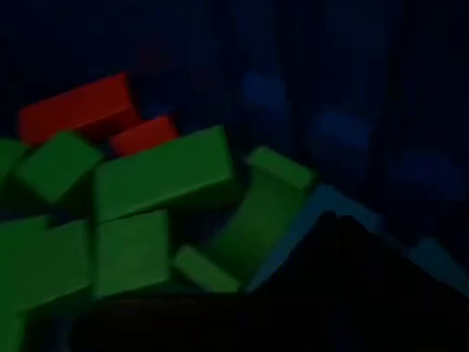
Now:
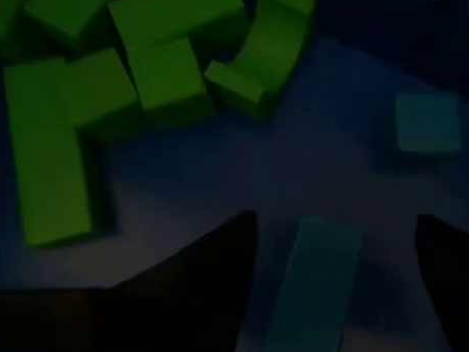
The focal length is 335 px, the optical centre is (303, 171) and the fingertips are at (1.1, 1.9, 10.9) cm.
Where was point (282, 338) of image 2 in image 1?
out of view
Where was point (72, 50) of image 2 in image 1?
[60, 209]
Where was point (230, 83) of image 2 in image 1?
[201, 276]
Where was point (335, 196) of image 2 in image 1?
out of view
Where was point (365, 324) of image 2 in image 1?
out of view
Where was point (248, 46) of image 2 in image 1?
[235, 222]
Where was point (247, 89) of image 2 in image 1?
[220, 282]
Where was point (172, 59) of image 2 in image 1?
[140, 238]
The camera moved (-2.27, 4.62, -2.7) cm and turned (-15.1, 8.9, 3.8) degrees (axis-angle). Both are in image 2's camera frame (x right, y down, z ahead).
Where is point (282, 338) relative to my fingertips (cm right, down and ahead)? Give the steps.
In image 1: out of view, so can't triangulate
Depth ≈ 12.1 cm
Right of the camera = (x − centre x) × depth ÷ focal length = (282 − 303) × 12.1 ÷ 335 = -0.8 cm
Down from the camera = (y − centre y) × depth ÷ focal length = (338 − 171) × 12.1 ÷ 335 = 6.0 cm
From the fingertips = (right, down, depth) − fingertips = (-0.8, 6.0, 12.1) − (1.1, 1.9, 10.9) = (-1.9, 4.1, 1.2) cm
Between the fingers? no
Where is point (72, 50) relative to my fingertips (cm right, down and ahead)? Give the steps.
In image 1: (60, 209)
Lens distortion: small
Corrected for the turn = (60, 209) rotated by (15.1, -8.9, -3.8) degrees = (-29, 139)
Parallax in x = -29 − 72 = -101 px
Pixels from centre = -29 − 303 = -332 px
Depth = (focal length × move right − pixels from centre × move ahead) ÷ parallax = (335 × (-2.27) − (-332) × (-2.7)) ÷ (-101) = (-760.45 − 896.4) ÷ (-101) = -1656.85 ÷ (-101) = 16.4 cm
Right of the camera ≈ -11.5 cm
Down from the camera ≈ -6.0 cm
From the fingertips = (right, down, depth) − fingertips = (-11.5, -6.0, 16.4) − (1.1, 1.9, 10.9) = (-12.6, -7.9, 5.5) cm
Between the fingers? no
